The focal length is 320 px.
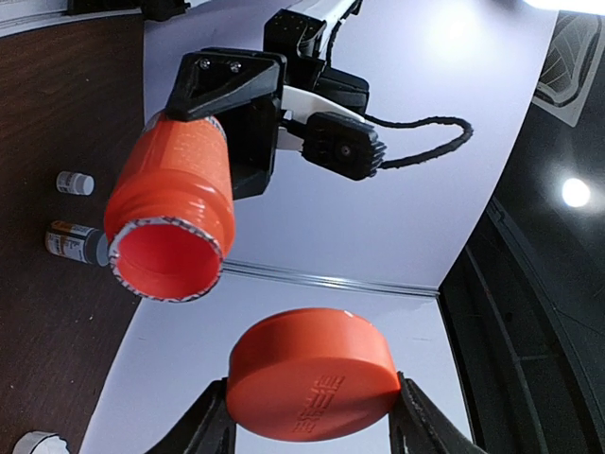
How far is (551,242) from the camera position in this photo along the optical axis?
92.60 inches

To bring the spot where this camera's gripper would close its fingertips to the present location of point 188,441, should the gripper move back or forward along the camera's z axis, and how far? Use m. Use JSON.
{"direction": "back", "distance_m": 0.033}

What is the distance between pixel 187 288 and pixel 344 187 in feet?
2.445

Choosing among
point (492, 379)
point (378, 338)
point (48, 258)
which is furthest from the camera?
point (492, 379)

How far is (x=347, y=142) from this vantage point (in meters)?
0.202

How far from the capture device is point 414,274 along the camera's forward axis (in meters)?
1.021

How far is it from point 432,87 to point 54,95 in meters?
0.739

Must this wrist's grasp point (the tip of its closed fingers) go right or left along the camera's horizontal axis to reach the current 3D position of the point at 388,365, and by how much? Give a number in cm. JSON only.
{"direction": "right", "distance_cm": 2.0}

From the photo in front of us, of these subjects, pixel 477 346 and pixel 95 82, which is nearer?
pixel 95 82

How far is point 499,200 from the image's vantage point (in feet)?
10.080

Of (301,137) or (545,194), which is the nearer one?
(301,137)

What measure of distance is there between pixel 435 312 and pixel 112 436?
39.90 inches

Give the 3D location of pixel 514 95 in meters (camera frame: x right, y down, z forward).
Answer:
(0.520, -0.324, 0.643)

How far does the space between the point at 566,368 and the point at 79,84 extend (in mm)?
3154

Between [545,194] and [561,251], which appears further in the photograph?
[545,194]

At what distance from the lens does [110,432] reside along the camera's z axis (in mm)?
513

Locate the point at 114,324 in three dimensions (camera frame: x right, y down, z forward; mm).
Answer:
(-457, 238, 643)

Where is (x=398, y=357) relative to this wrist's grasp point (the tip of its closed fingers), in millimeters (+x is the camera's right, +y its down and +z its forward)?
(262, 328, 757)

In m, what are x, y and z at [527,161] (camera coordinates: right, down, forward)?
(2.280, -0.655, 2.745)

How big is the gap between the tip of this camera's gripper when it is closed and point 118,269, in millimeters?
76

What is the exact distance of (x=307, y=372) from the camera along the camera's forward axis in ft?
0.239

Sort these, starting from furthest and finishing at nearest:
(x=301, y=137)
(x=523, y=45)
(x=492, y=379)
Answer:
(x=492, y=379), (x=523, y=45), (x=301, y=137)

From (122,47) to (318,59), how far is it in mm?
438

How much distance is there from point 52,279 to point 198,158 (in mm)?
482

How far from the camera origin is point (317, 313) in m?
0.084

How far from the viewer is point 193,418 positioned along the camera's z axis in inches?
2.68

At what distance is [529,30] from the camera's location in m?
0.538
